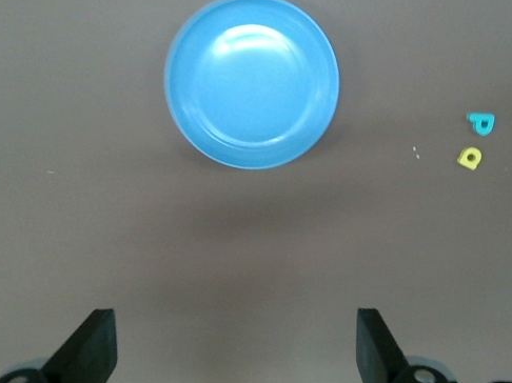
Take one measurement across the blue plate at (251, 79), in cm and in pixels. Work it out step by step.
Real size ≈ 19.9 cm
Edge pixels: (164, 81), (339, 81)
Size in pixels = 339 - 164 = 175 px
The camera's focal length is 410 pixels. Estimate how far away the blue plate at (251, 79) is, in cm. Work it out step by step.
Depth = focal length × real size / size in pixels = 410 × 19.9 / 175 = 46.6 cm
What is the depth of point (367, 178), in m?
0.524
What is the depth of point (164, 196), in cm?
52.5
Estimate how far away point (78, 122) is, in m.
0.500
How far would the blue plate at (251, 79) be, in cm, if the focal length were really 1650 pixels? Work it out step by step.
Depth = focal length × real size / size in pixels = 1650 × 19.9 / 175 = 187.6 cm
